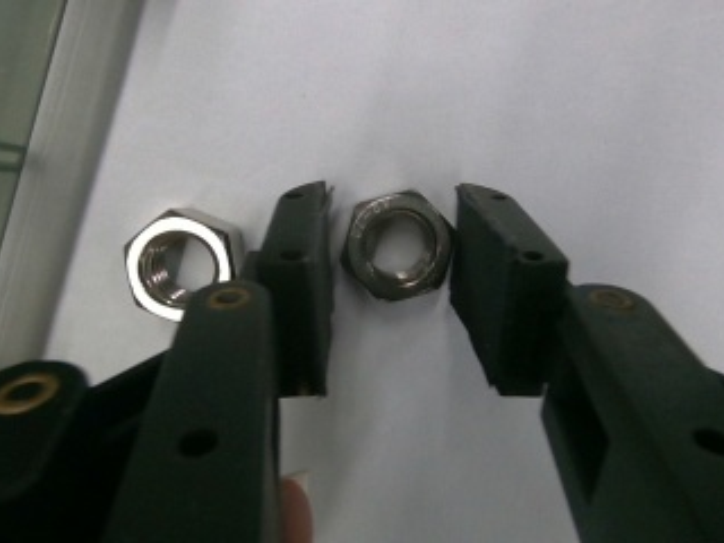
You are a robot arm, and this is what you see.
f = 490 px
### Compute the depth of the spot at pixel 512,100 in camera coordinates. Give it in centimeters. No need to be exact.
11 cm.

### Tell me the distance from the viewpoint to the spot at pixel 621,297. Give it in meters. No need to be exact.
0.07 m.

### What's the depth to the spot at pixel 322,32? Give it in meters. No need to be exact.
0.10 m.

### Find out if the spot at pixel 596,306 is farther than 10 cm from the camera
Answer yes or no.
No.

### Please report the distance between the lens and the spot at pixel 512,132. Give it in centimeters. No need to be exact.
11 cm.

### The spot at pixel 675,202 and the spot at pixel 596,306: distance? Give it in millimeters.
56 mm.

